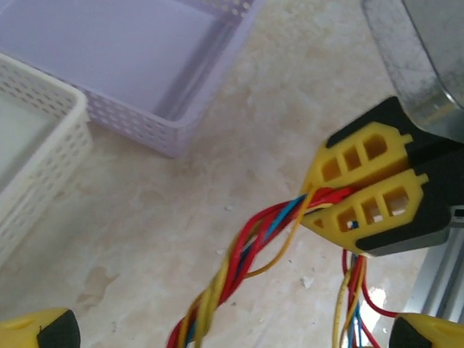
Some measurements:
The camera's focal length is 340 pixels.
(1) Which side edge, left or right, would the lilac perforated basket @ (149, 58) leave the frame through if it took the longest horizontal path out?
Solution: Right.
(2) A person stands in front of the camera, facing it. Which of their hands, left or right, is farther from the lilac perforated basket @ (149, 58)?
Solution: Left.
